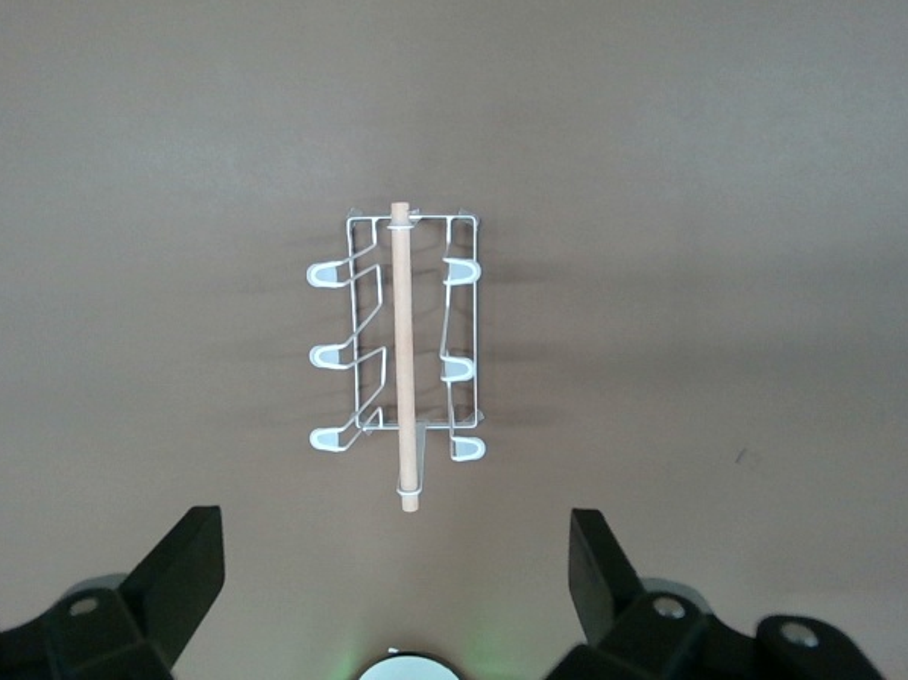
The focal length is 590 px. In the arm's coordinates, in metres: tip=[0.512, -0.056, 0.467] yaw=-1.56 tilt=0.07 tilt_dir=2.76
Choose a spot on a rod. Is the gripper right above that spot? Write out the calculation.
Rod: at (400, 208)
Going straight down, the gripper lands at: (435, 312)
Gap right in the picture ~ -0.021 m
Gap up in the picture ~ 0.102 m
Picture right, in the arm's axes = (cos(yaw), sin(yaw)) = (cos(-1.56), sin(-1.56)) = (0.011, -1.000)
Picture up, in the arm's axes = (-sin(yaw), cos(yaw)) = (1.000, 0.011)
Move = gap right * picture right + gap up * picture up = -0.021 * (0.011, -1.000) + 0.102 * (1.000, 0.011) = (0.102, 0.022) m
Goal = tip + move = (0.512, -0.056) + (0.102, 0.022) = (0.614, -0.034) m
Length of the move = sqrt(0.102**2 + 0.022**2) = 0.104 m
Lined up (within 0.02 m)? 0.104 >= 0.02, so no
